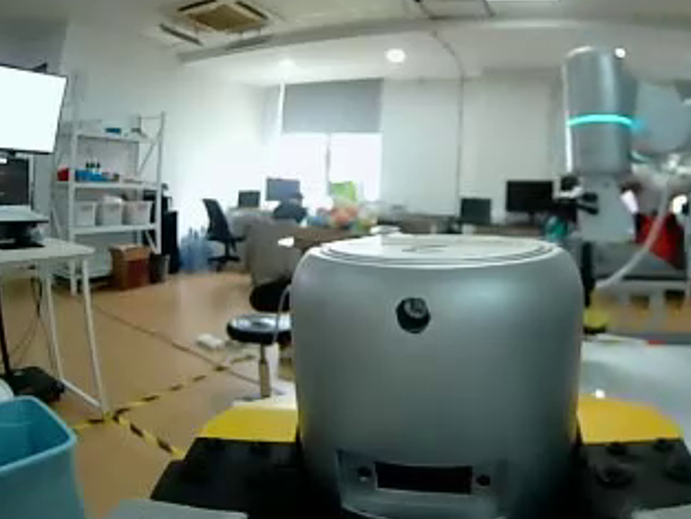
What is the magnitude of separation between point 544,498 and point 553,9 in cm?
415.7

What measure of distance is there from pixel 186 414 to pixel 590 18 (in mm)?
4062

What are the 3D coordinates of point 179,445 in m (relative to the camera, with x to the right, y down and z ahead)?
(-0.704, 0.761, 1.735)

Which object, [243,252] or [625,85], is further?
[243,252]

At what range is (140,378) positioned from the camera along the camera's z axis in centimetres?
230.1

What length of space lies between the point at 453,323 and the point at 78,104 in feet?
15.90

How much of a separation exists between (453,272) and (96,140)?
5.15 meters

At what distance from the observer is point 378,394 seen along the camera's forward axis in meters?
0.07

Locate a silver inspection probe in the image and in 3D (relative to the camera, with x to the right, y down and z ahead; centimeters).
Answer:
(438, 383), at (1.3, 1.9, 6.7)

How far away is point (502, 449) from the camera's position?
0.07 meters

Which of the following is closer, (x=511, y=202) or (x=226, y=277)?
(x=511, y=202)

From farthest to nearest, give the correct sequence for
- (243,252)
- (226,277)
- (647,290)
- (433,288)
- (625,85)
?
(243,252) > (226,277) > (647,290) > (625,85) > (433,288)

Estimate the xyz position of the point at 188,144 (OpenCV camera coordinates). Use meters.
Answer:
(-1.912, -1.288, 5.258)

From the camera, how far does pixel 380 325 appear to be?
69 mm

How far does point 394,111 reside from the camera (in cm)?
512.1

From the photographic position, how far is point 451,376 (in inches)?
2.62

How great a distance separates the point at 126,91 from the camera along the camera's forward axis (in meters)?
4.48

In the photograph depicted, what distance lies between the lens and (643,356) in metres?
0.62
